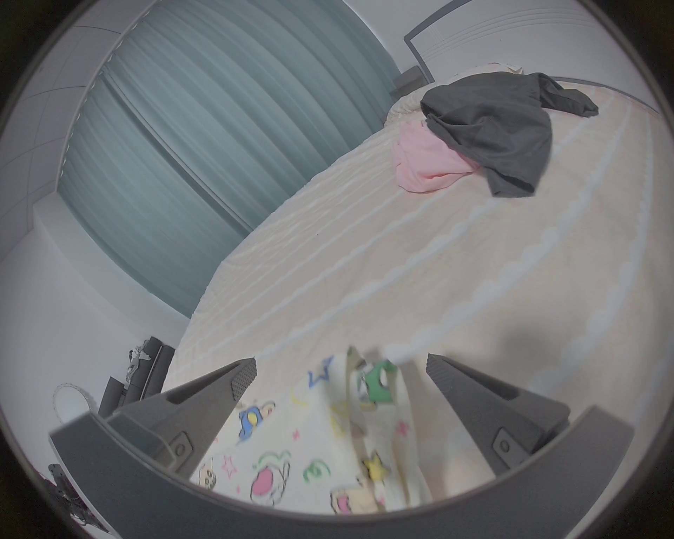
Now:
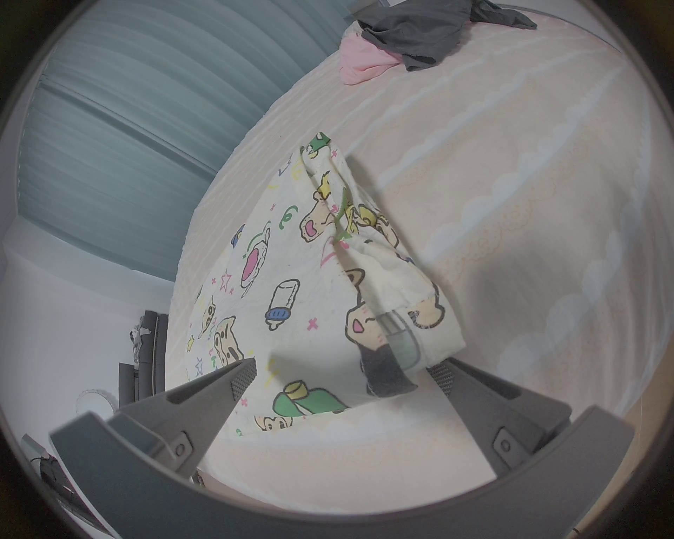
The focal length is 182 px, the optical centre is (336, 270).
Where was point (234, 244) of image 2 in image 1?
[242, 434]
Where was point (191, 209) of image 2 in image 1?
[220, 257]
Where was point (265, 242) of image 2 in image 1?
[284, 480]
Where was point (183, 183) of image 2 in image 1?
[217, 231]
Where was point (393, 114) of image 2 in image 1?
[485, 298]
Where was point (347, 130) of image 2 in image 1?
[411, 292]
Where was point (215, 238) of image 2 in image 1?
[228, 334]
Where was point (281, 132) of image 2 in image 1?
[319, 229]
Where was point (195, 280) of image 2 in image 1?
[200, 365]
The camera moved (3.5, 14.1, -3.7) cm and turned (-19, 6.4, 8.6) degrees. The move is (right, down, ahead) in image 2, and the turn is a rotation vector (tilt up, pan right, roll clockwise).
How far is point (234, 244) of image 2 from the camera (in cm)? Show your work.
Match in image 1: (242, 434)
Lens distortion: too large to triangulate
Depth by eye: about 18.6 cm
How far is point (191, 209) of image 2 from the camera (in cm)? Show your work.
Match in image 1: (220, 257)
Lens distortion: too large to triangulate
Depth by eye: about 132.5 cm
